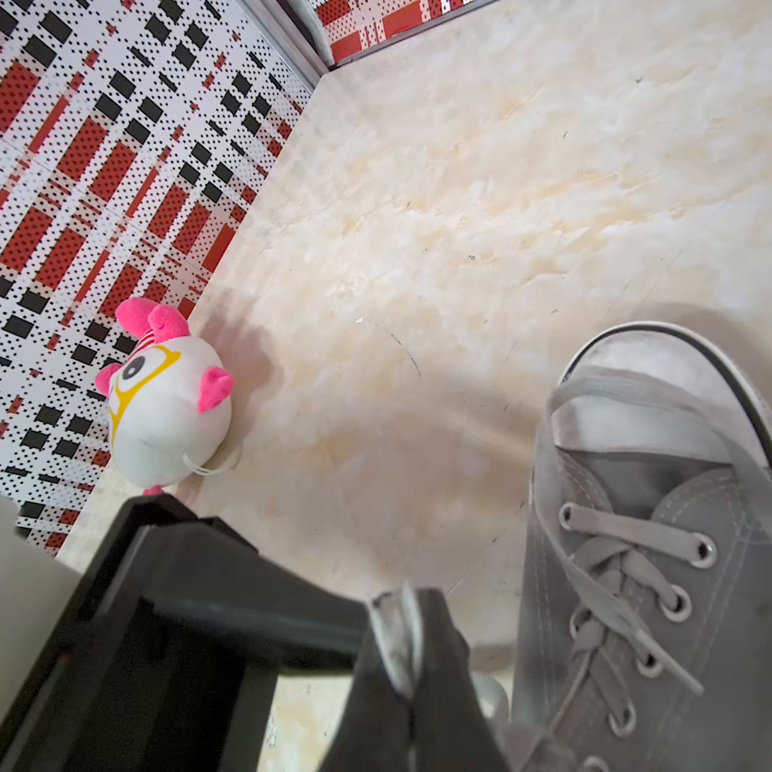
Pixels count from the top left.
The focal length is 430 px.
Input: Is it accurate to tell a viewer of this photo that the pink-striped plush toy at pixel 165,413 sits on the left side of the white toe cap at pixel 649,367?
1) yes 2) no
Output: 1
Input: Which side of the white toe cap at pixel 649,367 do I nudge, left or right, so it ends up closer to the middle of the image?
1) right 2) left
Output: 1
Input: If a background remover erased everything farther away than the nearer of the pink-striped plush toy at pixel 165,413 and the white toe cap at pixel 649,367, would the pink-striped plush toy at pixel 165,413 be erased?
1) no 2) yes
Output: 2
